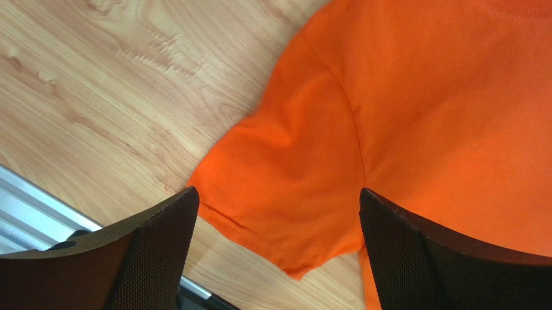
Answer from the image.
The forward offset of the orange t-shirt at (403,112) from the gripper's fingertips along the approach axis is 10.4 cm.
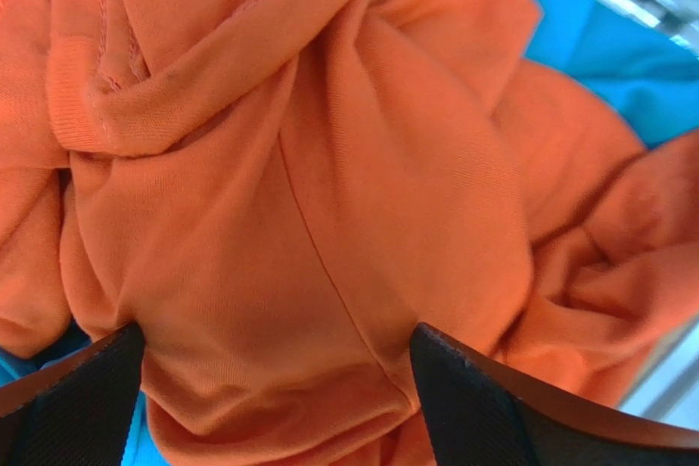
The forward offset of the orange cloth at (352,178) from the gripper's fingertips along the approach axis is 2.3 cm.
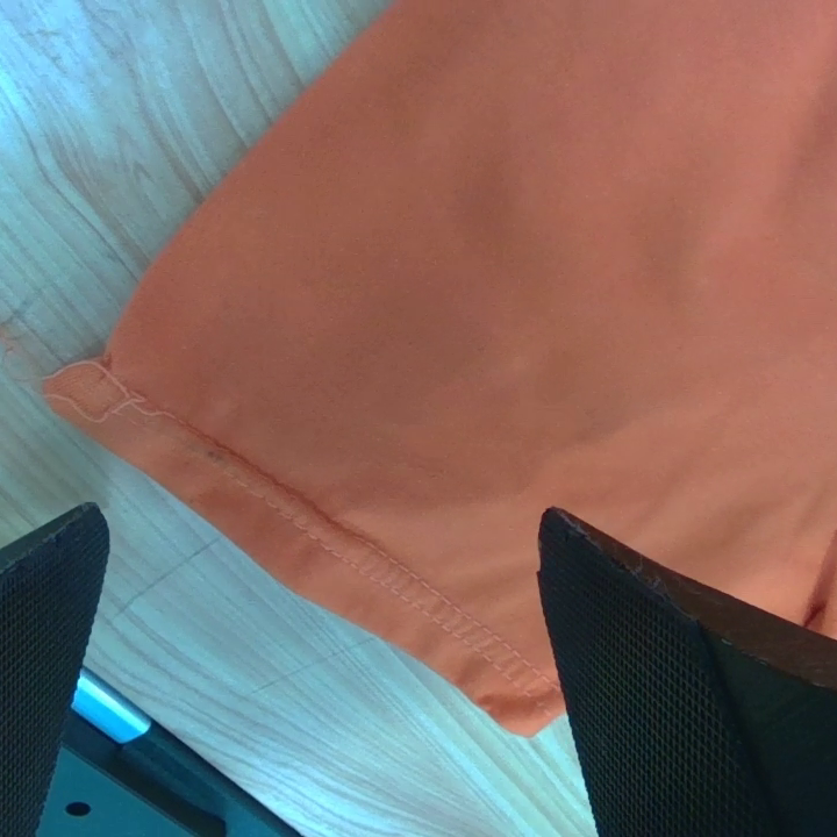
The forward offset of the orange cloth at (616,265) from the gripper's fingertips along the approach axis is 3.2 cm.
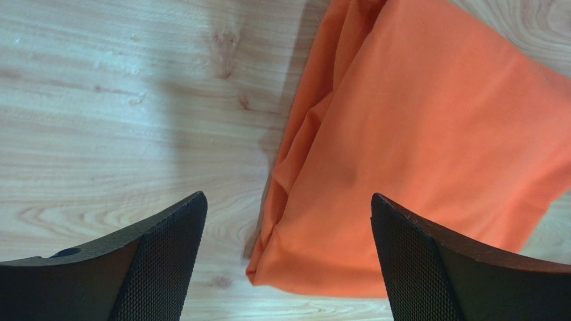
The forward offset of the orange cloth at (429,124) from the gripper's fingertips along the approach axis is 6.1 cm.
